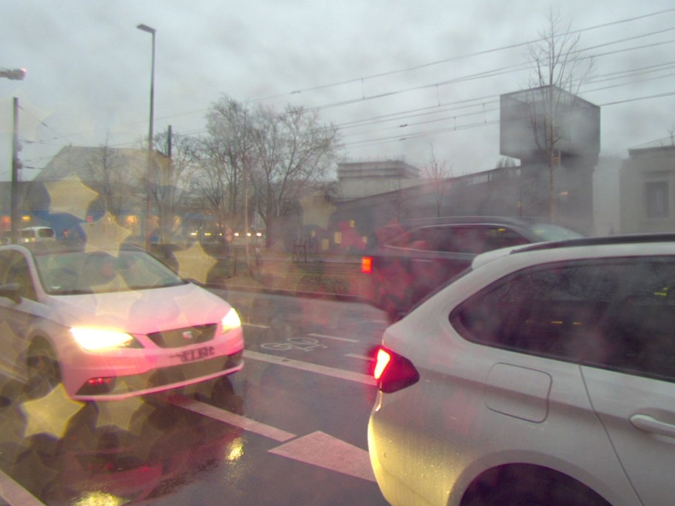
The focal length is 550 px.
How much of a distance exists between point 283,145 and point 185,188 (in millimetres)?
14986

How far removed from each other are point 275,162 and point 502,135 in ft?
122

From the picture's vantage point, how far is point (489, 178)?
4474cm

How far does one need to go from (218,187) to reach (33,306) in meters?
69.5

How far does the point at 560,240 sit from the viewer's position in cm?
209

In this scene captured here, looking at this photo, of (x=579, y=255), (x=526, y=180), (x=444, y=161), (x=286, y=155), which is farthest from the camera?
(x=286, y=155)

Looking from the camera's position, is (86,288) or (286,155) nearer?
(86,288)

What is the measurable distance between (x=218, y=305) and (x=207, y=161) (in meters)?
63.5

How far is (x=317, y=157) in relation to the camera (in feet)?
256

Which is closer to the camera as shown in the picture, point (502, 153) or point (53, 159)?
point (53, 159)

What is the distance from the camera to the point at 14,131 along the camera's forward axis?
35.6m

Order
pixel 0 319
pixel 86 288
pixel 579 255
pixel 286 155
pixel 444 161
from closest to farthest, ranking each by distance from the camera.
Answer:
1. pixel 579 255
2. pixel 0 319
3. pixel 86 288
4. pixel 444 161
5. pixel 286 155

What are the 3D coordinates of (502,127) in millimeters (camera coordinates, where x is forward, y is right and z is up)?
(43634, 13643, 10091)

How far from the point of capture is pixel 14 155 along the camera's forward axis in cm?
3554

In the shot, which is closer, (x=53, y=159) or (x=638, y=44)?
(x=638, y=44)

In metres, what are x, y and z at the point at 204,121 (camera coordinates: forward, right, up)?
(77.96, -18.42, 18.00)

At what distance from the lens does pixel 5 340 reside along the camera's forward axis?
5.67 meters

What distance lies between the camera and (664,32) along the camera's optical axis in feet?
5.36

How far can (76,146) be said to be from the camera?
38184 mm

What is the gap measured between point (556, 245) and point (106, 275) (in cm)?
593

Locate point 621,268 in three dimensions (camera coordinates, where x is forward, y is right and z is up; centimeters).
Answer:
(196, 107, -6)

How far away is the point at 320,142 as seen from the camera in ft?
255

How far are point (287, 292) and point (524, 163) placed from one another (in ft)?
123
